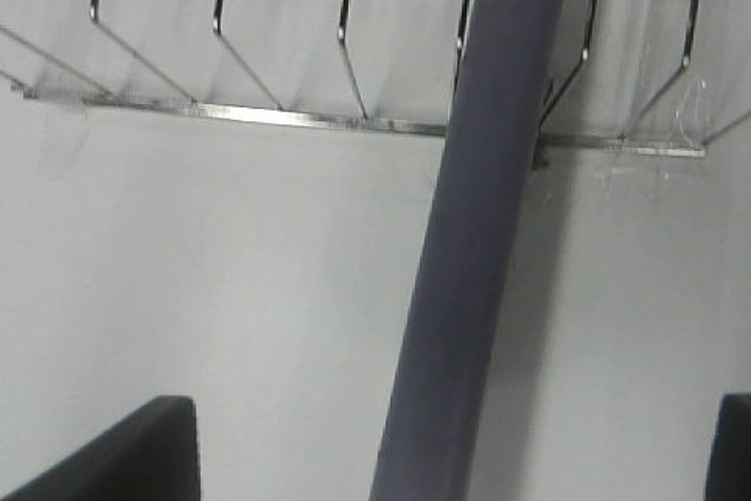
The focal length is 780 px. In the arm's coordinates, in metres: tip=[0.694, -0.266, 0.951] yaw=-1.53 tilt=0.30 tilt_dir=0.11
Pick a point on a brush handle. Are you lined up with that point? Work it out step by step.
Brush handle: at (470, 276)
Where the gripper would land: (453, 325)
Offset right in the picture ≈ 0.006 m
Offset up in the picture ≈ 0.015 m
Picture right, in the arm's axes = (cos(yaw), sin(yaw)) = (cos(-1.53), sin(-1.53)) = (0.041, -0.999)
Picture up, in the arm's axes = (-sin(yaw), cos(yaw)) = (0.999, 0.041)
Move = offset right * picture right + offset up * picture up = 0.006 * (0.041, -0.999) + 0.015 * (0.999, 0.041) = (0.015, -0.005) m
Goal = tip + move = (0.694, -0.266) + (0.015, -0.005) = (0.709, -0.271) m
Length of the move = sqrt(0.015^2 + (-0.005)^2) = 0.016 m
Lined up (within 0.02 m)? 0.016 < 0.02, so yes
